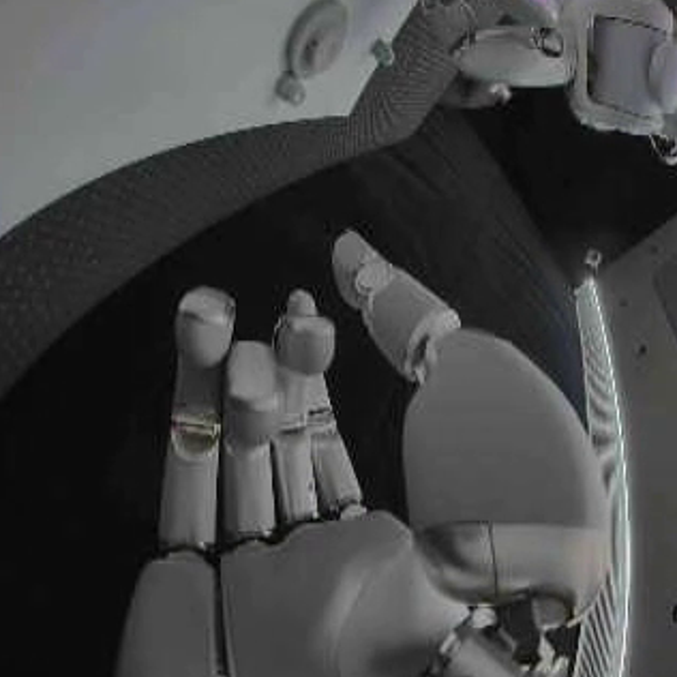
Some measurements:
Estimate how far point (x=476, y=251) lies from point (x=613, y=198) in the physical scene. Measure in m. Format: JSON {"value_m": 2.18}
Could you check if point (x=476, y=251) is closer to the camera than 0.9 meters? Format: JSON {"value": false}
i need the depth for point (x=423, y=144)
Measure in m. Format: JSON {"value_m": 1.52}
